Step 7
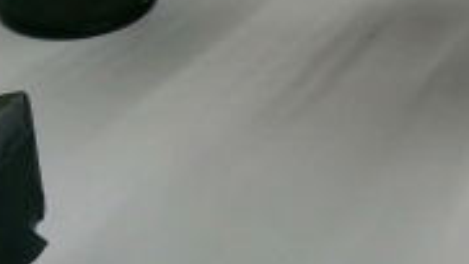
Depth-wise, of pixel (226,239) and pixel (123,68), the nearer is pixel (226,239).
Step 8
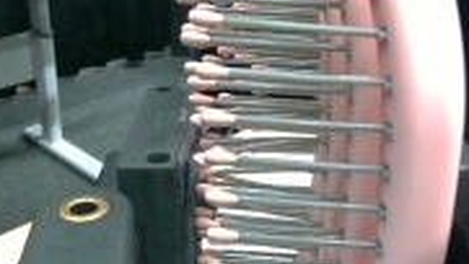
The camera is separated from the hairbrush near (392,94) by 7.8 cm.
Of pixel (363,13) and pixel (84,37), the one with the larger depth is pixel (84,37).
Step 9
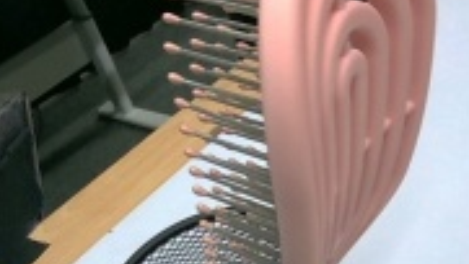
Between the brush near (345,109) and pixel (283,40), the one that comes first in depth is pixel (283,40).
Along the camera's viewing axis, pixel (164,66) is 219.3 cm out.
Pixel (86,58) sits 185.4 cm from the camera.
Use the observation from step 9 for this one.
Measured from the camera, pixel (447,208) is 33.6 cm away.
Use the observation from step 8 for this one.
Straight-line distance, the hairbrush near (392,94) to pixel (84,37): 231.4 cm.
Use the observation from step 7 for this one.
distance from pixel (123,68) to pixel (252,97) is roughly 6.0 cm
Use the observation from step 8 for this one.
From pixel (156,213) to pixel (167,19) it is 251.5 cm.
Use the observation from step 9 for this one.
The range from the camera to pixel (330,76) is 10.1 cm.
